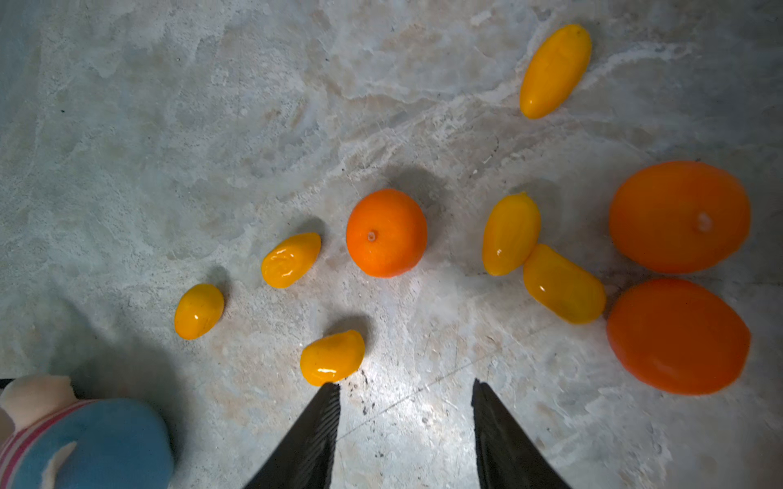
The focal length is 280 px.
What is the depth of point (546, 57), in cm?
12.0
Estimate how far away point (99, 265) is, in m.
0.22
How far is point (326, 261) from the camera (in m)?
0.17
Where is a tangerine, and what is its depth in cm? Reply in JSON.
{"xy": [387, 223], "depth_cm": 13.1}
